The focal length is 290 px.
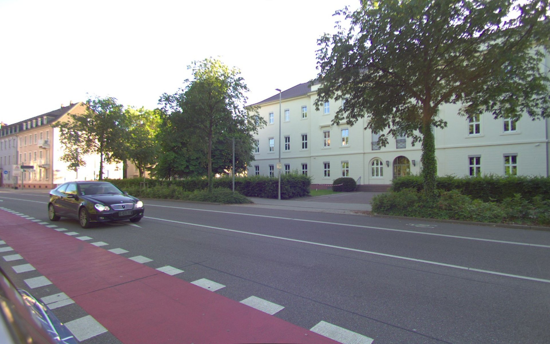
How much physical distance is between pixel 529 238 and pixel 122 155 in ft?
104

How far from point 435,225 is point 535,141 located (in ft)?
75.4

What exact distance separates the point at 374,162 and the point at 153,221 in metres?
29.0

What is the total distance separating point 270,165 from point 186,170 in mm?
14916

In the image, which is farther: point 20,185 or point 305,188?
point 20,185

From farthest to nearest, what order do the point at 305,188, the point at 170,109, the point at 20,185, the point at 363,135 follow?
1. the point at 20,185
2. the point at 363,135
3. the point at 305,188
4. the point at 170,109

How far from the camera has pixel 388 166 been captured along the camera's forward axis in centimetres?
3240

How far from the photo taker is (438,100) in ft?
46.1

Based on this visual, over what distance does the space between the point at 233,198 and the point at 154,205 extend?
198 inches

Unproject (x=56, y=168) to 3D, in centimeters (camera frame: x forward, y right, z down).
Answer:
(5086, -3809, -40)

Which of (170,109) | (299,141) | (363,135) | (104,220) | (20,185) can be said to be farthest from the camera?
(20,185)

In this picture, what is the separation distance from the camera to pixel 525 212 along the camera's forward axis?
10.1 meters

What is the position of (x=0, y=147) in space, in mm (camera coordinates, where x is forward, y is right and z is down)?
(67452, -63730, -5300)

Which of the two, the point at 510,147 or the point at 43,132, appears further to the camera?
the point at 43,132

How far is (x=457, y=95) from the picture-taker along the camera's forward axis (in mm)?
10372

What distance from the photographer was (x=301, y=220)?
10.6 meters

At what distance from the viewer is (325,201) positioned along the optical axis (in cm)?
2128

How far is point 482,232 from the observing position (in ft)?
27.0

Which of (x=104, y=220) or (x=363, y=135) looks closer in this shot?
(x=104, y=220)

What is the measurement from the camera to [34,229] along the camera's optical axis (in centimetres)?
866

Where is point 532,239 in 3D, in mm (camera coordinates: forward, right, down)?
(7257, 6651, 1679)

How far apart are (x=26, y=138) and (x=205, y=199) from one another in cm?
6105

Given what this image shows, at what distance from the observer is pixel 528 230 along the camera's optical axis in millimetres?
8566
